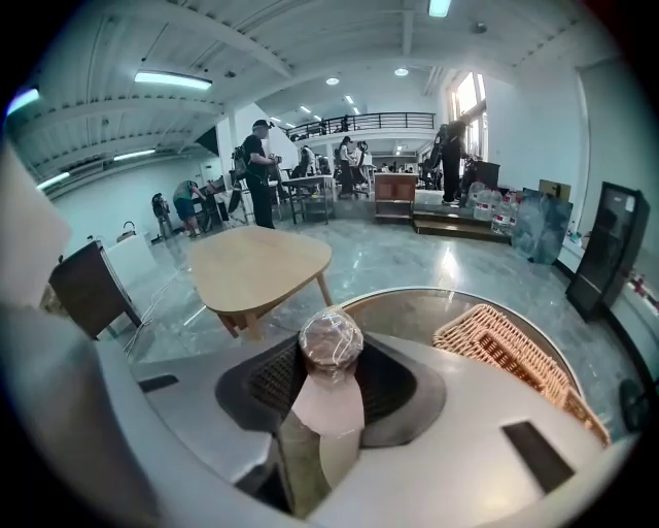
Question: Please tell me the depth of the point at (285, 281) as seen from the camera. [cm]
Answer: ~45.0 cm

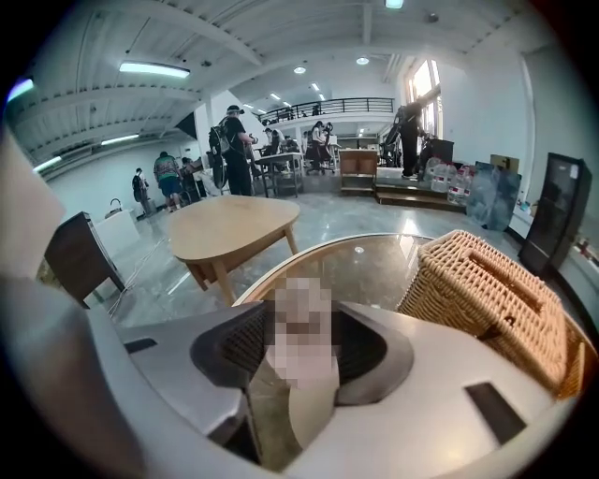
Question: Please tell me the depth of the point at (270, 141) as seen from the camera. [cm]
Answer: ~304.1 cm

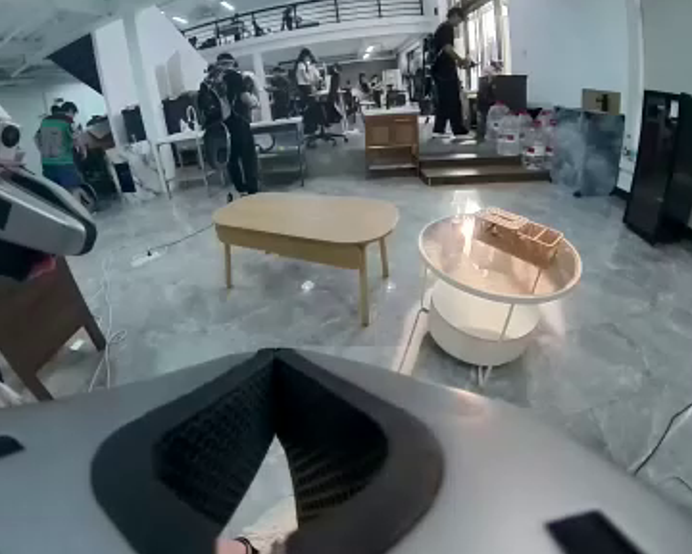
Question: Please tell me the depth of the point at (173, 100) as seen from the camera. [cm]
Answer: ~313.2 cm

